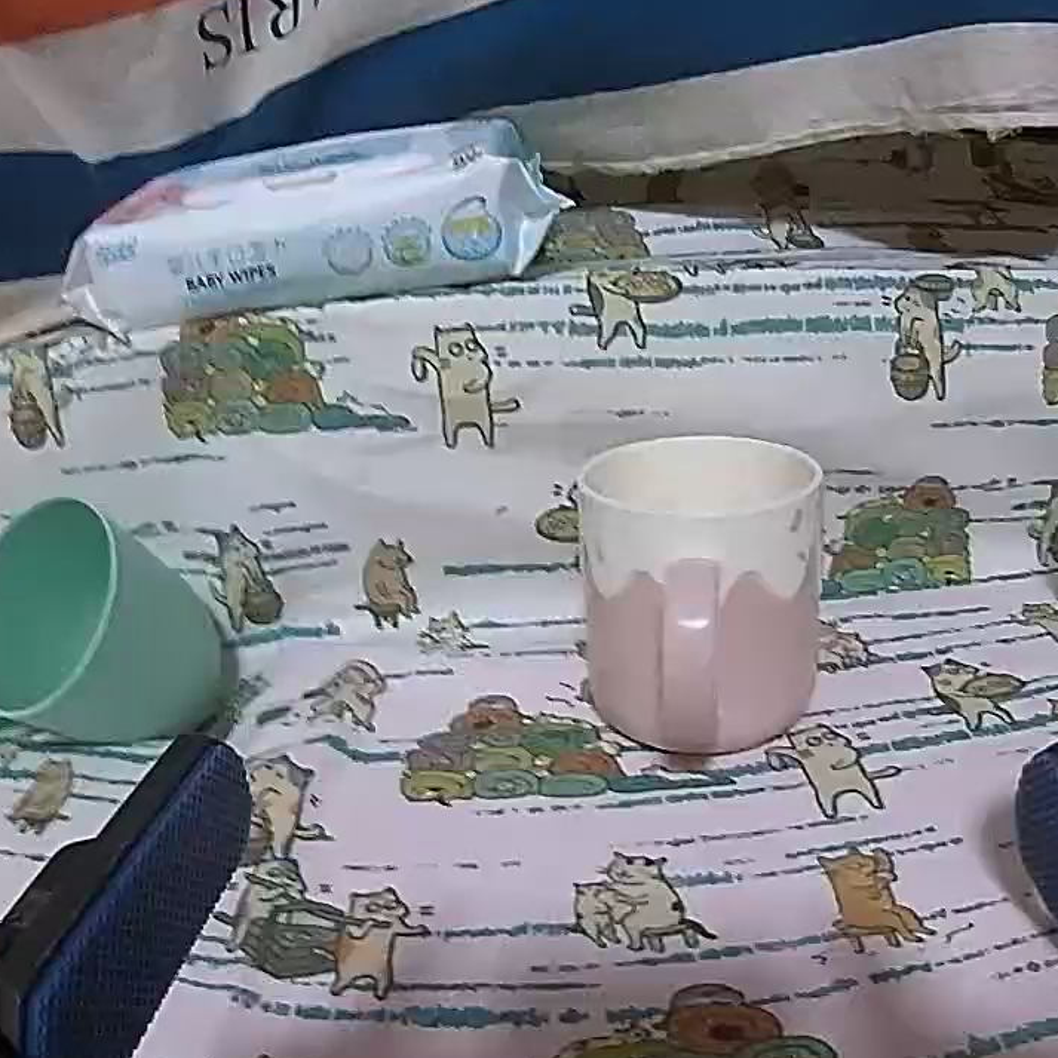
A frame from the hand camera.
The pink mug measures 7.5 cm across.
Of the green cup and the pink mug, the one nearer the lens is the pink mug.
